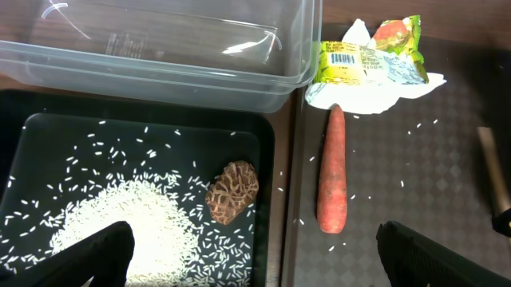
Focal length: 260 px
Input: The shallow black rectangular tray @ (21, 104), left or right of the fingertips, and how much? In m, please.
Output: Just about 0.232 m left.
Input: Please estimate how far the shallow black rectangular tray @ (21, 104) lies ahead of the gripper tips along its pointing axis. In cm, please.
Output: Still 17.3 cm.
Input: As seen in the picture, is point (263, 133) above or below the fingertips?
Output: In the picture, point (263, 133) is above the fingertips.
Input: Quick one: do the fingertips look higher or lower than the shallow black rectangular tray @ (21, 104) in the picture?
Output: In the picture, the fingertips appear lower than the shallow black rectangular tray @ (21, 104).
